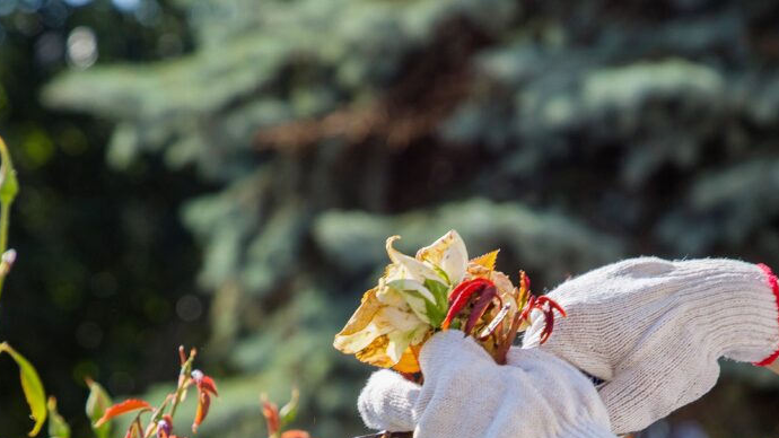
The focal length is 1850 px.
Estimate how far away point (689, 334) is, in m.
1.16
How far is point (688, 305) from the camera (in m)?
1.16
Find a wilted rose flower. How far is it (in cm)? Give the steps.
Position in the image: (413, 303)
Endpoints: (347, 353), (495, 253)
Span in pixels = √((495 − 347)² + (353 − 253)²) = 179 px
Physical span ≈ 9.9 cm
Distance from the camera = focal length × physical span / span in pixels = 1850 × 9.9 / 179 = 102.3 cm
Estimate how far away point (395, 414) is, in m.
1.01
